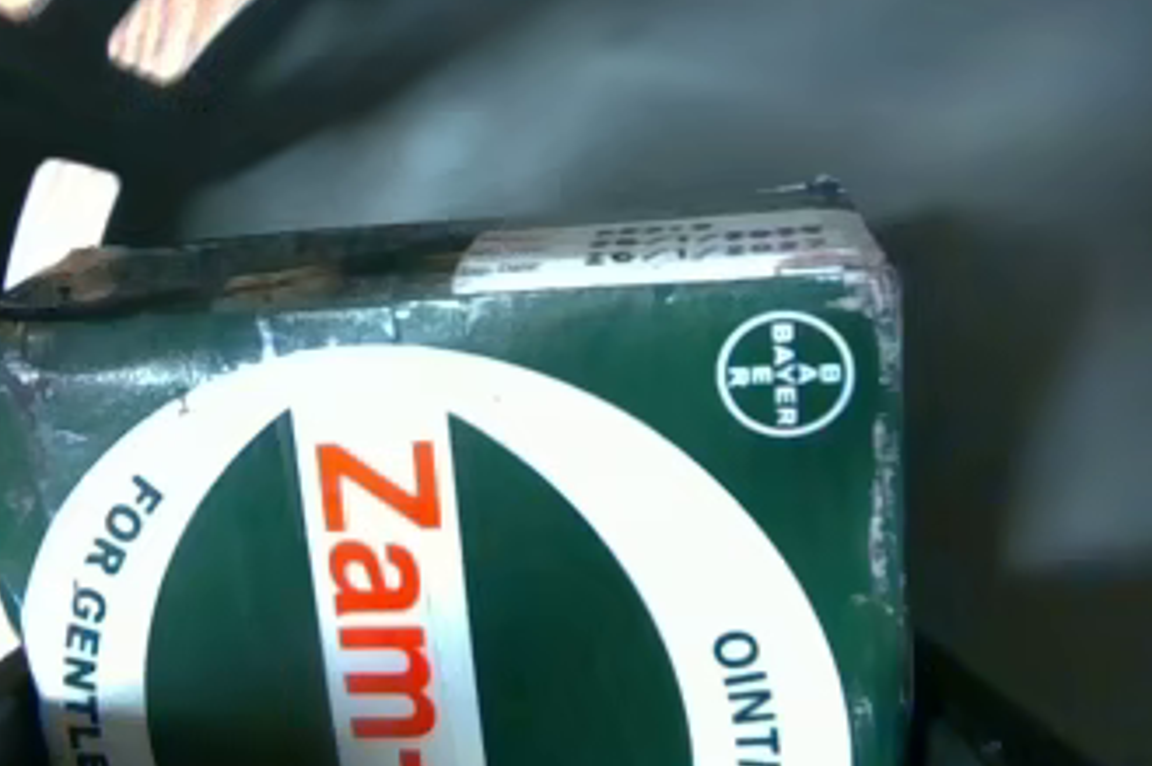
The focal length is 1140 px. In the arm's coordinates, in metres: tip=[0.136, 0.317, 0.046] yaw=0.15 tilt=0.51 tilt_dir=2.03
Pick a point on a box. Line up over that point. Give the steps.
Box: pixel (428, 487)
Going straight down, the gripper lands at: (445, 696)
Gap right in the picture ≈ 0.002 m
Gap up in the picture ≈ 0.021 m
Picture right, in the arm's axes = (cos(yaw), sin(yaw)) = (cos(0.15), sin(0.15)) = (0.989, 0.149)
Picture up, in the arm's axes = (-sin(yaw), cos(yaw)) = (-0.149, 0.989)
Move = gap right × picture right + gap up × picture up = 0.002 × (0.989, 0.149) + 0.021 × (-0.149, 0.989) = (-0.001, 0.021) m
Target = tip + move = (0.136, 0.317) + (-0.001, 0.021) = (0.135, 0.338) m
Distance to move = √((-0.001)² + 0.021²) = 0.021 m
Lined up to begin with (within 0.02 m)? 0.021 ≥ 0.02, so no
